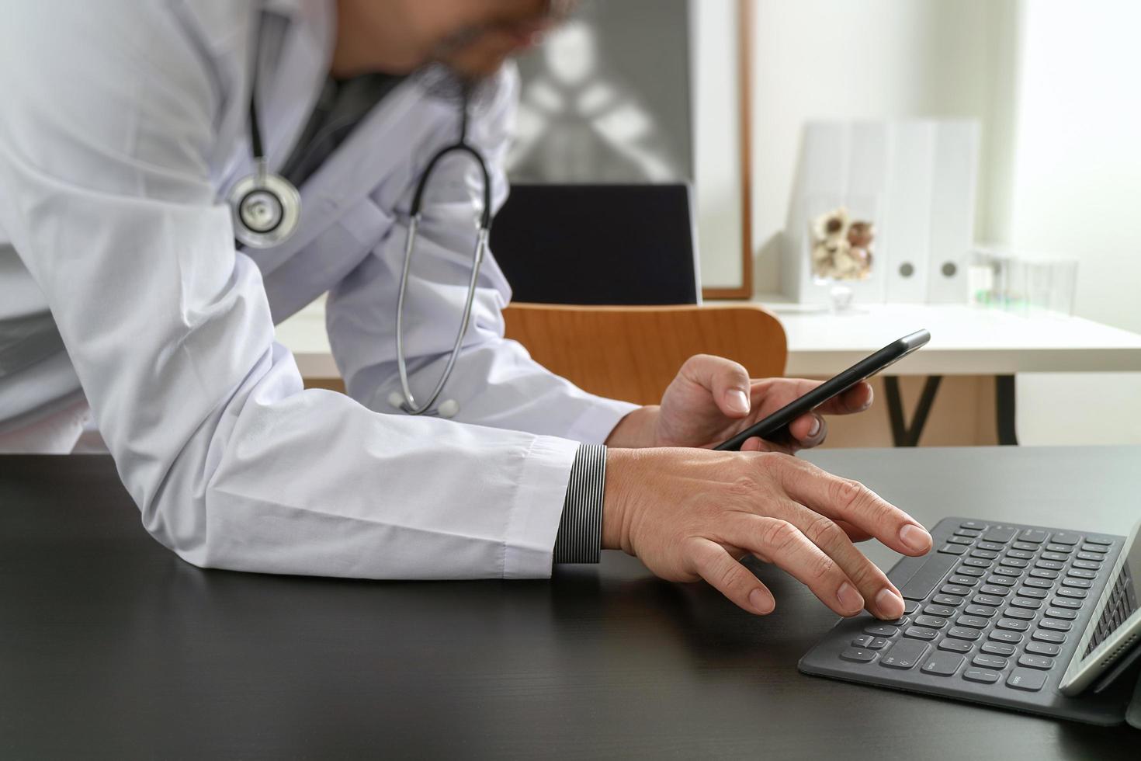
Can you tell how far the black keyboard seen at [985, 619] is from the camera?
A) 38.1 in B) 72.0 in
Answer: A)
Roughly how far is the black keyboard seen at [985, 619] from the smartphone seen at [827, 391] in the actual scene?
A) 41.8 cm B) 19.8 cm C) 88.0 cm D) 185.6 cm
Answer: B)
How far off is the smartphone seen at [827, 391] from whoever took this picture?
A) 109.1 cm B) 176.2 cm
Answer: A)
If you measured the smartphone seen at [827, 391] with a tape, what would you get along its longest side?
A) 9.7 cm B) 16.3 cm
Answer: B)
